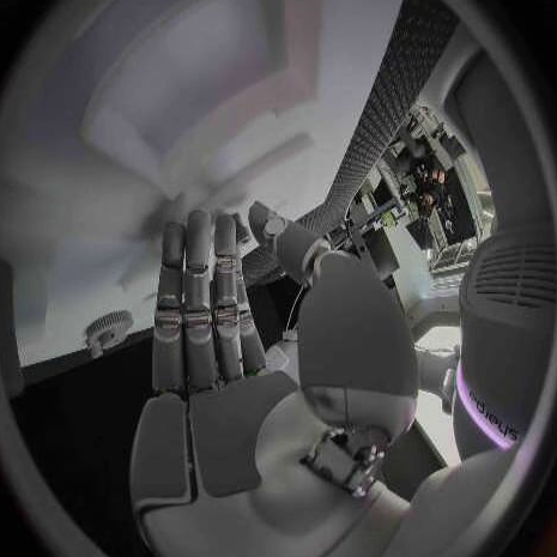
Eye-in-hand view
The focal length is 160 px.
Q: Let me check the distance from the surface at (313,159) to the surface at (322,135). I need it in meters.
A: Approx. 0.023 m
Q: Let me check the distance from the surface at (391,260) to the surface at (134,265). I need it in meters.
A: Approx. 1.545 m
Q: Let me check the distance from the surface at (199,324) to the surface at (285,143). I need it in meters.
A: Approx. 0.101 m
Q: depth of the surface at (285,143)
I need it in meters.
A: Approx. 0.087 m
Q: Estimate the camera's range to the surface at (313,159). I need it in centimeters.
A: Approx. 12.0 cm
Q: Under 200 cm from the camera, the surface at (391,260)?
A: Yes
